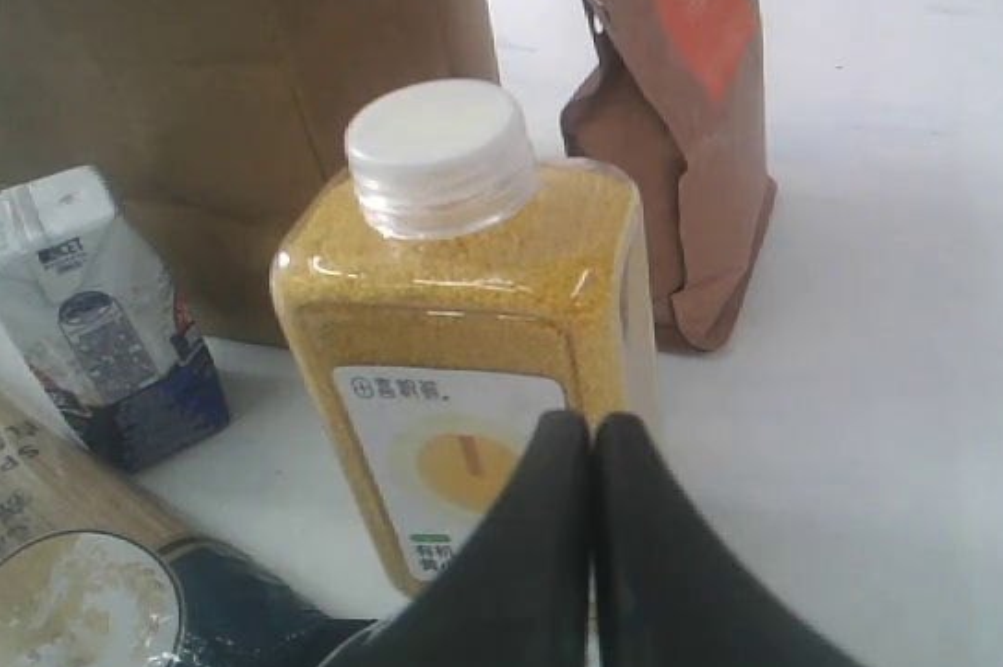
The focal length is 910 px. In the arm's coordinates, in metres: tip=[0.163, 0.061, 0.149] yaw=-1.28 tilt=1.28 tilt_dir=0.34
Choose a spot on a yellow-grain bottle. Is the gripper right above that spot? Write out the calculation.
Yellow-grain bottle: at (465, 334)
Spot straight below the gripper: below the picture
Error right in the picture ≈ -0.030 m
Error up in the picture ≈ 0.071 m
Picture right, in the arm's axes = (cos(yaw), sin(yaw)) = (cos(-1.28), sin(-1.28)) = (0.287, -0.958)
Picture up, in the arm's axes = (-sin(yaw), cos(yaw)) = (0.958, 0.287)
Move = error right × picture right + error up × picture up = -0.030 × (0.287, -0.958) + 0.071 × (0.958, 0.287) = (0.059, 0.049) m
Goal = tip + move = (0.163, 0.061) + (0.059, 0.049) = (0.222, 0.110) m
Distance to move = √(0.059² + 0.049²) = 0.077 m
Lined up (within 0.02 m)? 0.077 ≥ 0.02, so no
